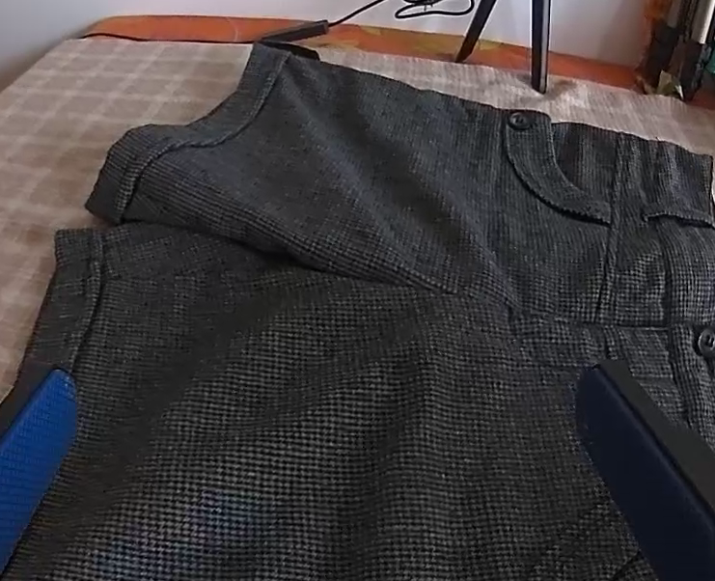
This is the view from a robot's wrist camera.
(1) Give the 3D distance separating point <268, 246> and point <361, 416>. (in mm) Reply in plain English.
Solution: Best guess: 105 millimetres.
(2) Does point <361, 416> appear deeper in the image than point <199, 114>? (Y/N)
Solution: N.
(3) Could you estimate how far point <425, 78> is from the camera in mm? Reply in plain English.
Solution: Point <425, 78> sits about 497 millimetres away.
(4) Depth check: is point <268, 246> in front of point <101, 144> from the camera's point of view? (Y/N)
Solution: Y.
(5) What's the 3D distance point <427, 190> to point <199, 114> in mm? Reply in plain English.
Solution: I get 204 millimetres.
